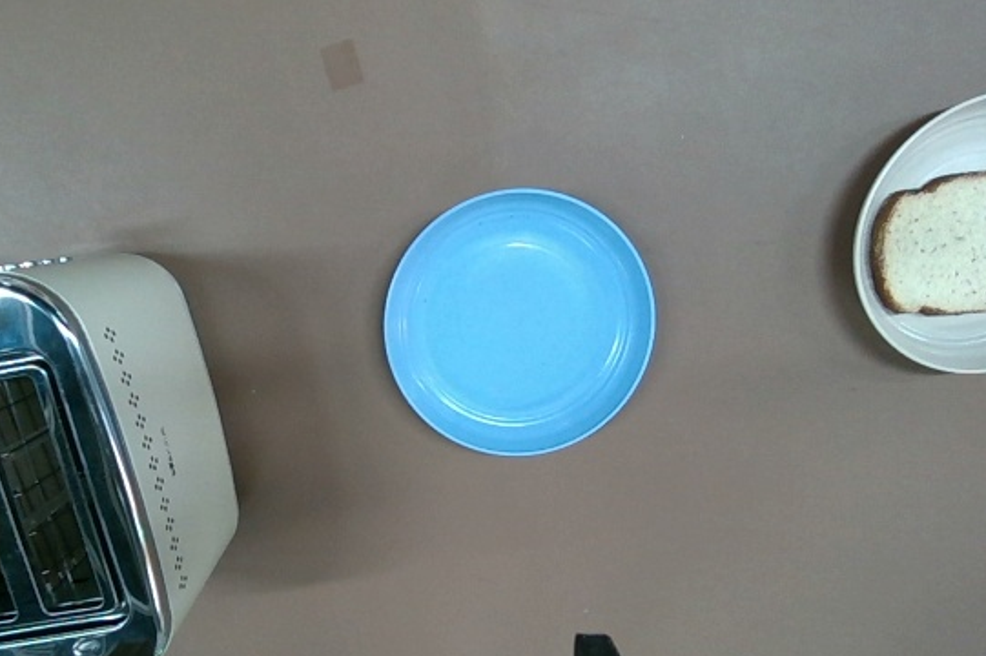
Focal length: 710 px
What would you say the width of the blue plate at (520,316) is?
roughly 7.9 inches

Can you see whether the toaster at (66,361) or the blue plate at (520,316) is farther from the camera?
the blue plate

